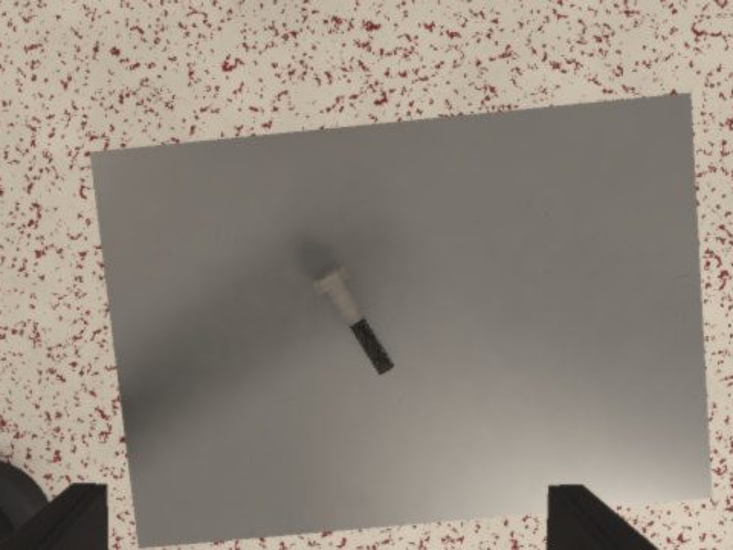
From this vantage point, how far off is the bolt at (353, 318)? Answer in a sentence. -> I'd say 381mm.
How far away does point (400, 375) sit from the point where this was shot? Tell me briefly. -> Around 400mm.
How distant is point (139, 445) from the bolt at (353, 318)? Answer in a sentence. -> I'd say 159mm.
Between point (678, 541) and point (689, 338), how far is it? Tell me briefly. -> Approximately 131mm.
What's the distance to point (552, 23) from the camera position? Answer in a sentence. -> It's roughly 388mm from the lens.
